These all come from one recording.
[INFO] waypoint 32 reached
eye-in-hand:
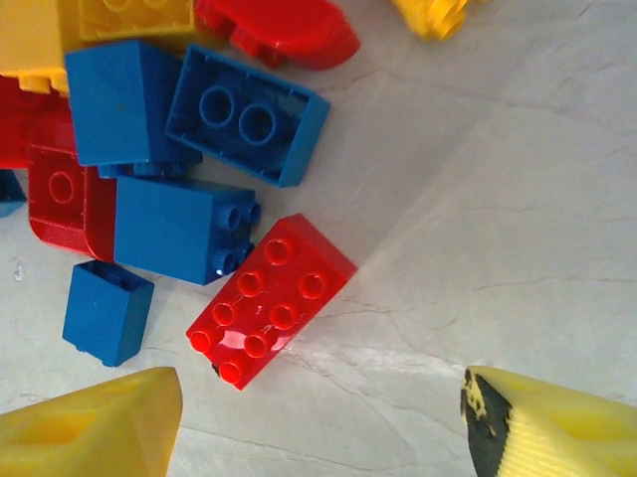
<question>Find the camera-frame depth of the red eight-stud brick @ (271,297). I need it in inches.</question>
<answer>5.4</answer>
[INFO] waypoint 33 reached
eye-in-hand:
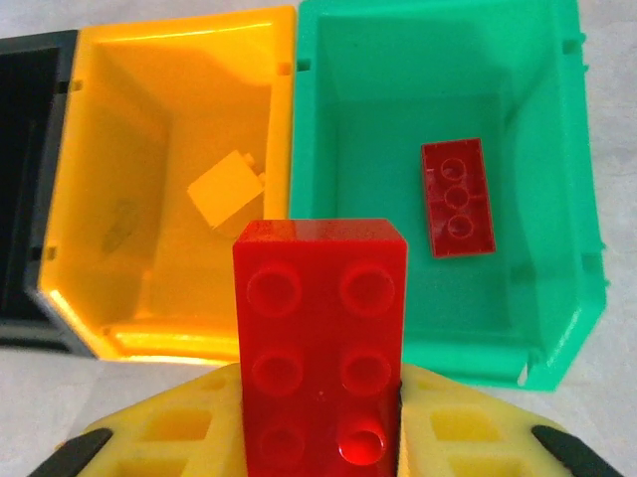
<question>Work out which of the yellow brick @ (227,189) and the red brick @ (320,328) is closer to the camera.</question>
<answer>red brick</answer>
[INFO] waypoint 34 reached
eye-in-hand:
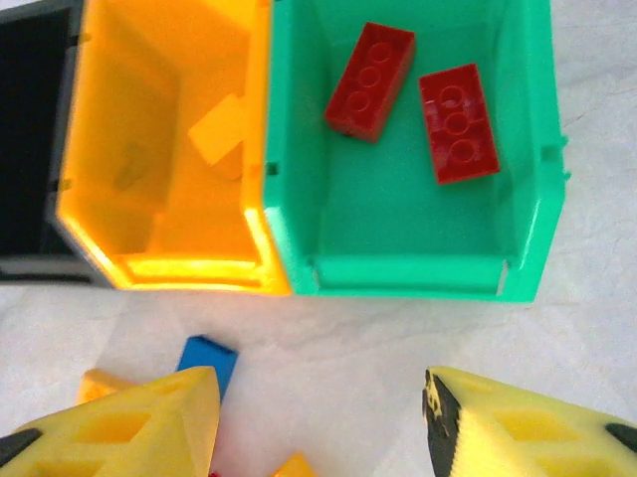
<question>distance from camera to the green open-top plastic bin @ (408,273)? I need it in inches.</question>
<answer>7.5</answer>
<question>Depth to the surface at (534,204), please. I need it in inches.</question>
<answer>5.9</answer>
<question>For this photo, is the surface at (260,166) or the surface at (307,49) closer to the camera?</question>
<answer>surface at (260,166)</answer>
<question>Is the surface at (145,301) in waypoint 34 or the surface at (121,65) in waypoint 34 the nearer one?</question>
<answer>surface at (121,65) in waypoint 34</answer>
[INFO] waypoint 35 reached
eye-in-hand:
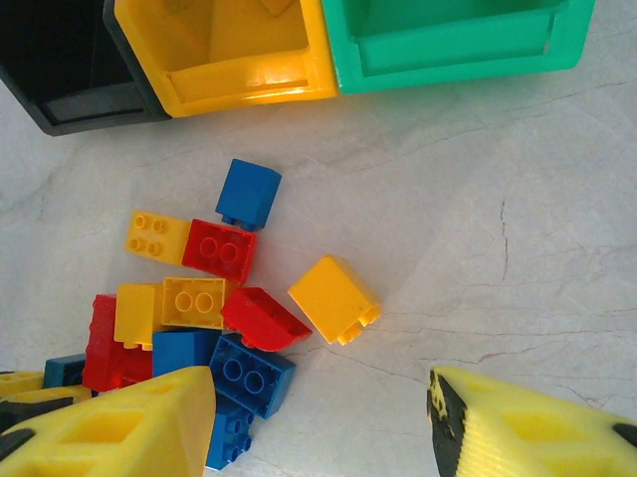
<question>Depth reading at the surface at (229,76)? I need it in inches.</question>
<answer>9.4</answer>
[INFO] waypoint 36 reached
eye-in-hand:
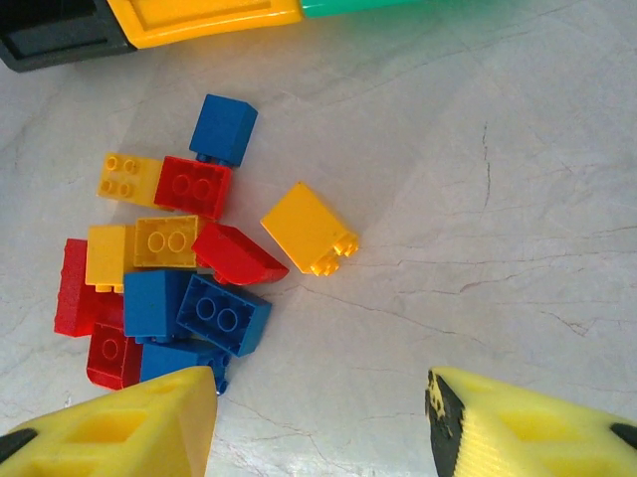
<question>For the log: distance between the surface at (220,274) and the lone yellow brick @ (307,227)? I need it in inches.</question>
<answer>2.4</answer>
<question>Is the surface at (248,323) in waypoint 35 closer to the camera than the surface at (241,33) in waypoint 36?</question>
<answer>Yes.</answer>
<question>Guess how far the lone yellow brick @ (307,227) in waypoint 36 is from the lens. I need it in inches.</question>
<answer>8.0</answer>
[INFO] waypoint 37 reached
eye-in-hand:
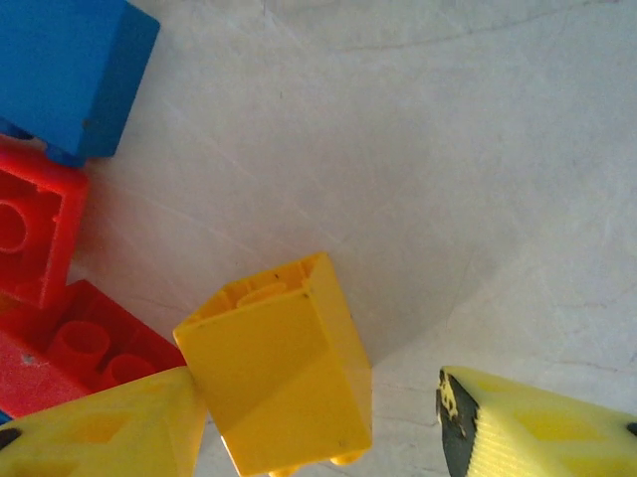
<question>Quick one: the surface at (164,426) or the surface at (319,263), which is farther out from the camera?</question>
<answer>surface at (319,263)</answer>
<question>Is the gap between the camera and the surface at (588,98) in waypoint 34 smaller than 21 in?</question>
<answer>Yes.</answer>
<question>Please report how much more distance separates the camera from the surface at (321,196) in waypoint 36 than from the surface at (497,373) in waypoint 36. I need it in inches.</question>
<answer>1.6</answer>
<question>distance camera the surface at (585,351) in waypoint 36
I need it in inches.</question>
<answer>7.2</answer>
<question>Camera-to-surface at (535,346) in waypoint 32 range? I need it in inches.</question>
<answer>5.2</answer>
